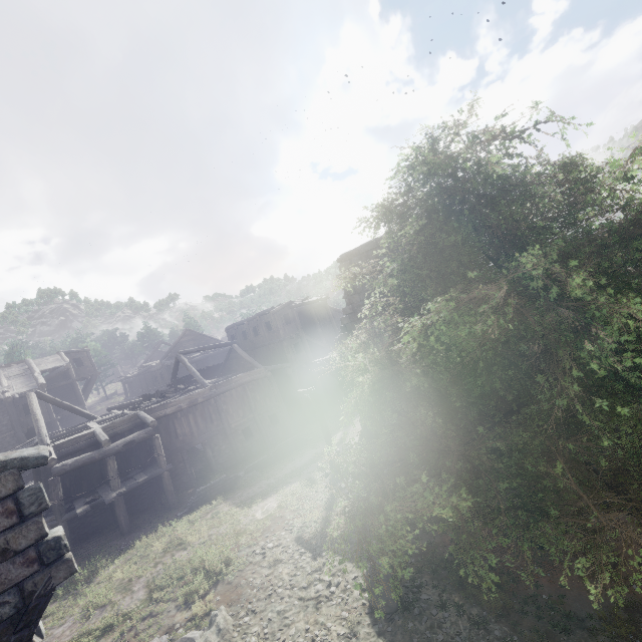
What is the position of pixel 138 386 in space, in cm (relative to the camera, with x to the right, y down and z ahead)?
(-2577, 930, 4544)

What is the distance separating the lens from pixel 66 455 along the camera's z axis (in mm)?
17156

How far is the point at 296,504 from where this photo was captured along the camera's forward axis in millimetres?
14852

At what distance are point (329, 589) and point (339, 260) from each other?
12.5 m

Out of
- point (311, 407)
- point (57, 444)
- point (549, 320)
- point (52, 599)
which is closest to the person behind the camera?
point (549, 320)

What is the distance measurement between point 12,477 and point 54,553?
1422 millimetres

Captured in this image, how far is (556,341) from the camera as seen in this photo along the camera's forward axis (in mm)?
3271

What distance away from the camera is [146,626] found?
9.74 metres

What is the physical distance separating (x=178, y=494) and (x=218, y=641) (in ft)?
42.8

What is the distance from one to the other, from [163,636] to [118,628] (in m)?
2.18

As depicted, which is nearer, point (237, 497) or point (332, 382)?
point (237, 497)

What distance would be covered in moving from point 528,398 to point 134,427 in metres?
20.6

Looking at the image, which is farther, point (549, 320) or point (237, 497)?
point (237, 497)

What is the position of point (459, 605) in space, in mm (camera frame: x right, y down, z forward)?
(3506, 7177, 8102)

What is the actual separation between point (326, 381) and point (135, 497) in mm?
19016

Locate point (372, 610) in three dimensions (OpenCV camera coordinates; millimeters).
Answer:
(1368, 7663, 8500)

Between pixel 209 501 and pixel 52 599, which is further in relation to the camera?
pixel 209 501

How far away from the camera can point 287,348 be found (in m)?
28.4

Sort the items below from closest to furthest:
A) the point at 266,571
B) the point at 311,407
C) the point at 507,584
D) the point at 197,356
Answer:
the point at 507,584
the point at 266,571
the point at 311,407
the point at 197,356

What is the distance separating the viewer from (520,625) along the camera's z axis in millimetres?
7371

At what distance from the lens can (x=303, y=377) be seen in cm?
3148

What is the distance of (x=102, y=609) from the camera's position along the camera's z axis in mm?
10922

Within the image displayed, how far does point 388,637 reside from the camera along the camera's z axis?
779cm
